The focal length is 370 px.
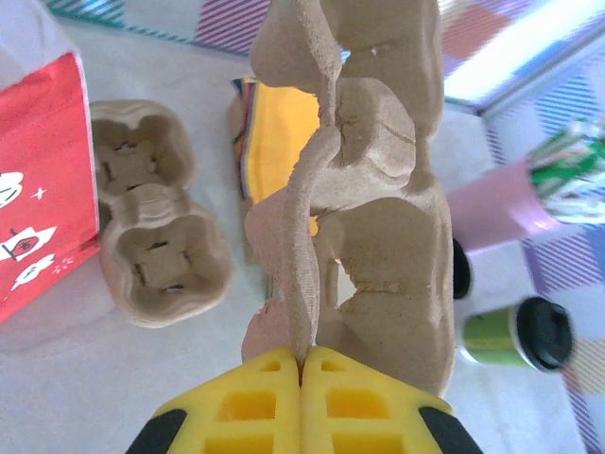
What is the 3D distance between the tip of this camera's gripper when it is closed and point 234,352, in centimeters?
31.2

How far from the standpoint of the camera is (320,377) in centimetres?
7.3

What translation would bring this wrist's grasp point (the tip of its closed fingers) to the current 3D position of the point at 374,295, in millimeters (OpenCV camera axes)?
(33, -6, 71)

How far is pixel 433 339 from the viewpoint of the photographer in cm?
15.0

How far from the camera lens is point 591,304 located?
0.625 metres

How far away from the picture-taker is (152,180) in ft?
1.245

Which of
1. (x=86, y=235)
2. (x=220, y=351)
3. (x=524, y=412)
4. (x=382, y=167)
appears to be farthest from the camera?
(x=524, y=412)

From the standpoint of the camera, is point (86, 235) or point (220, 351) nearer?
point (86, 235)

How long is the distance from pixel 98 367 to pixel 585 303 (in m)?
0.739

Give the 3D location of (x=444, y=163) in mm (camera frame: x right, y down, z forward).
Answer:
(257, -113, 644)

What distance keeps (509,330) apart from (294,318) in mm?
451

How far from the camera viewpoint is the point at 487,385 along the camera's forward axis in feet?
1.720

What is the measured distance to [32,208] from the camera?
0.199m

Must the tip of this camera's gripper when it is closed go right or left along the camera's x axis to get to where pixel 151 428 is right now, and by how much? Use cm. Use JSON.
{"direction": "left", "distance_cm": 2.4}

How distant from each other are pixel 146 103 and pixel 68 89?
233 millimetres

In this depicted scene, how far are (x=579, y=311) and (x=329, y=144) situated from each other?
74.6 cm

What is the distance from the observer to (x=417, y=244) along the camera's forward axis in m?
0.156

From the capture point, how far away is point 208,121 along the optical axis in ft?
1.500

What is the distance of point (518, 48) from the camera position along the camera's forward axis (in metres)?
0.624

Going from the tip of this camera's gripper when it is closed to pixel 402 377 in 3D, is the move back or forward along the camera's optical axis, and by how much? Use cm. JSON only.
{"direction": "forward", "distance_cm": 5.8}

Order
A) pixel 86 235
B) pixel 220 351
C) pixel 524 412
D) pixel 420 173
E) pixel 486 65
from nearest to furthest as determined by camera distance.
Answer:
pixel 420 173
pixel 86 235
pixel 220 351
pixel 524 412
pixel 486 65

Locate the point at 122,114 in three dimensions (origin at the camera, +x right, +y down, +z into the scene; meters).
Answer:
(-0.165, -0.107, 0.348)

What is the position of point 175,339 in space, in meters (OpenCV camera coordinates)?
(-0.119, 0.108, 0.362)

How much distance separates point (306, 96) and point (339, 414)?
0.429 meters

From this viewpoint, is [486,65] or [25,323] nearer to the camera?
[25,323]
